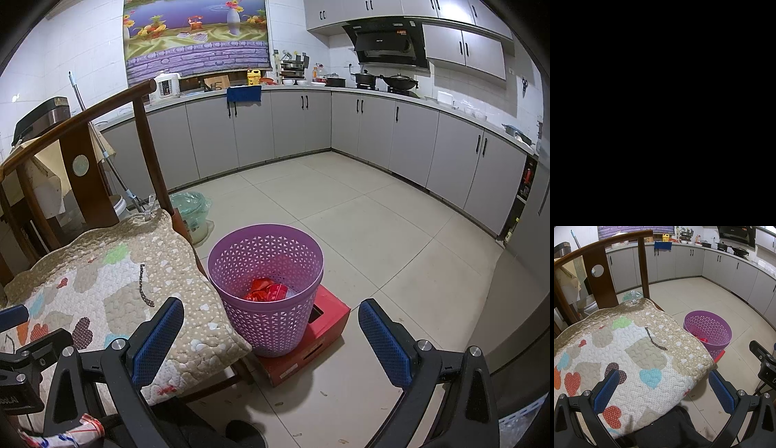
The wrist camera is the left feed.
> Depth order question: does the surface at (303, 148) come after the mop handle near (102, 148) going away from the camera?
yes
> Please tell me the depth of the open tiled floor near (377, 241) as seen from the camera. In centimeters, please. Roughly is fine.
about 103 centimeters
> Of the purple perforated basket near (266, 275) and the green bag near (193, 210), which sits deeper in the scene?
the green bag
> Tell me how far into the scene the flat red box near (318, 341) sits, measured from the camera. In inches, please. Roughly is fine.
about 21 inches
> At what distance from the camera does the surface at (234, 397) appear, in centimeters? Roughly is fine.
about 51 centimeters
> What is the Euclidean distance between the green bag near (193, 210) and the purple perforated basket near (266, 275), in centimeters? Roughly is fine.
about 63 centimeters
